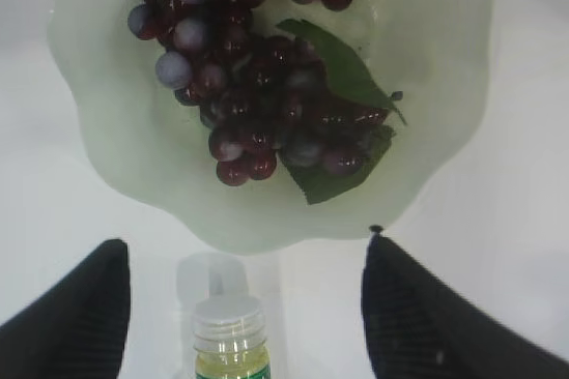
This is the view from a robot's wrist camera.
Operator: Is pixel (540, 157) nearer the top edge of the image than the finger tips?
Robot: Yes
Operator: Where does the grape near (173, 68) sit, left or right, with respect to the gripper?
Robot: Left
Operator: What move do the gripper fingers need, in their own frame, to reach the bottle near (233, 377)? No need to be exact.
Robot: Left by 5mm, then down by 132mm, then forward by 98mm
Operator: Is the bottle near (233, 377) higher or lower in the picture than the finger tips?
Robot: Lower
